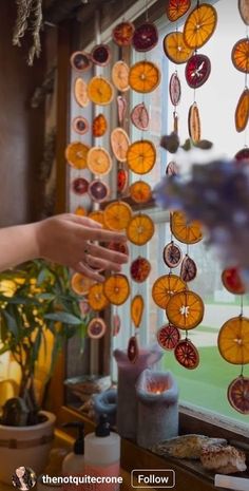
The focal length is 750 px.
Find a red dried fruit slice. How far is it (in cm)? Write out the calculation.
Location: (197, 71)
Edge pixels: (192, 88), (202, 55)
Size in pixels = √((202 − 192)² + (88 − 55)²) = 34 px
Real size ≈ 5.3 cm
Distance from the camera = focal length × real size / size in pixels = 750 × 5.3 / 34 = 116.9 cm
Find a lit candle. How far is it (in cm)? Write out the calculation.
Location: (156, 408)
Edge pixels: (154, 444), (158, 372)
Size in pixels = √((158 − 154)² + (444 − 372)²) = 72 px
Real size ≈ 12.6 cm
Distance from the camera = focal length × real size / size in pixels = 750 × 12.6 / 72 = 131.2 cm
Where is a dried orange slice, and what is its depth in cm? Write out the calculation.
Location: (199, 25)
Edge pixels: (189, 46), (210, 5)
Size in pixels = √((210 − 189)² + (46 − 5)²) = 46 px
Real size ≈ 7.2 cm
Distance from the camera = focal length × real size / size in pixels = 750 × 7.2 / 46 = 117.4 cm
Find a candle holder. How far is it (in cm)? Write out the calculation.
Location: (130, 388)
Edge pixels: (121, 435), (139, 348)
Size in pixels = √((139 − 121)² + (435 − 348)²) = 89 px
Real size ≈ 16.3 cm
Distance from the camera = focal length × real size / size in pixels = 750 × 16.3 / 89 = 137.4 cm
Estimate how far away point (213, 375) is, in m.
1.332
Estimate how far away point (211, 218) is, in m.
0.754
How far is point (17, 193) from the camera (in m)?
1.773
